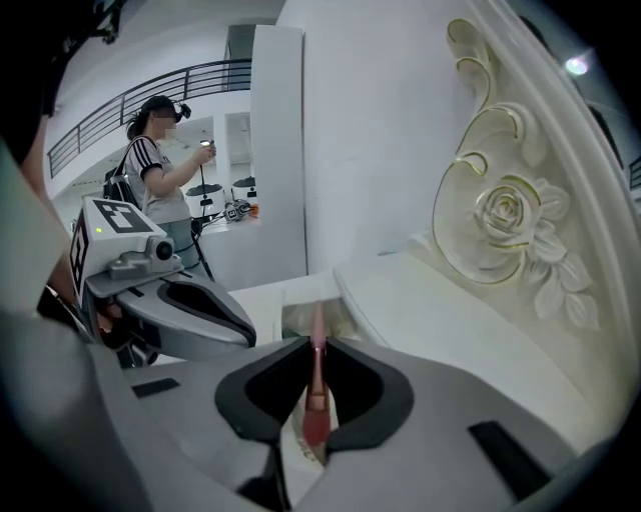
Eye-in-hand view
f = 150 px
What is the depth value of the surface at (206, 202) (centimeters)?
163.1
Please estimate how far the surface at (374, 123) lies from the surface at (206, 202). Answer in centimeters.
216.1
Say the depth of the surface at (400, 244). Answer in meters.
0.260
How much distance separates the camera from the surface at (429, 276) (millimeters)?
165
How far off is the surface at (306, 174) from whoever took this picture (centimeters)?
65.9
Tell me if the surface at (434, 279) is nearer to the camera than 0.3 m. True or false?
true
